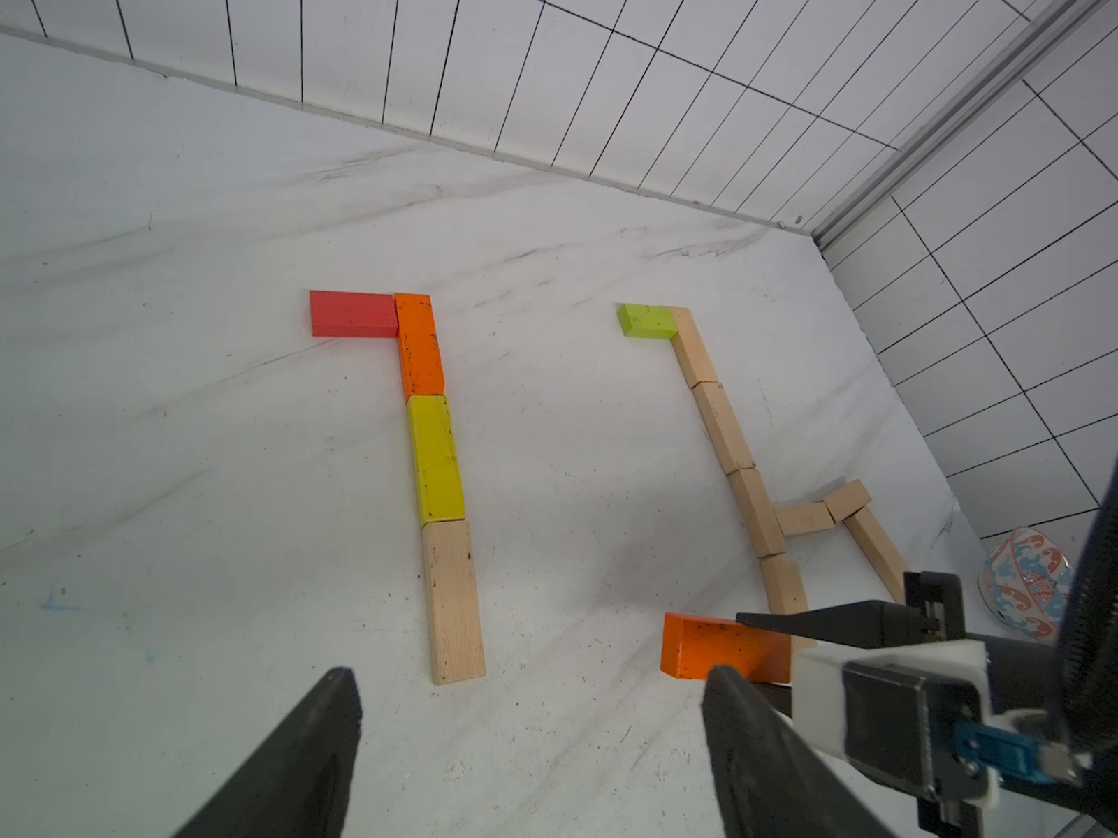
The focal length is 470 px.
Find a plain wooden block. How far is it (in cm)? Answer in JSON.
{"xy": [448, 563], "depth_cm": 29.8}
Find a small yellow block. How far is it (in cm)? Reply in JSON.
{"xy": [430, 408], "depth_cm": 33.8}
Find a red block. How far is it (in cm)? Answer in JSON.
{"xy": [346, 315], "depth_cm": 34.5}
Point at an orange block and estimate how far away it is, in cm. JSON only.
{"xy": [420, 356], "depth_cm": 35.4}
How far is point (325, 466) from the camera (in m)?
0.308
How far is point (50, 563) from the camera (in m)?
0.235
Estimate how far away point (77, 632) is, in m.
0.229
